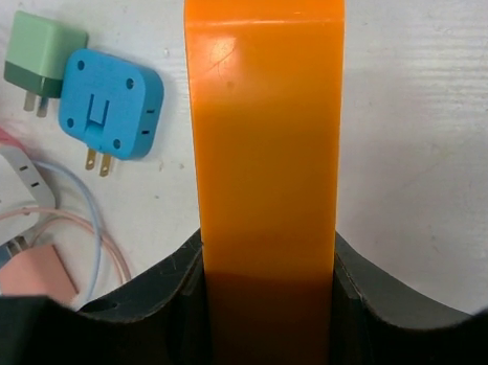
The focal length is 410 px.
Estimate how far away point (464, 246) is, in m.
0.182
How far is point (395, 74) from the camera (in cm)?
18.6
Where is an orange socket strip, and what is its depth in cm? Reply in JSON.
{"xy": [263, 40], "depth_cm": 7.8}
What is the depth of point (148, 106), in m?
0.230
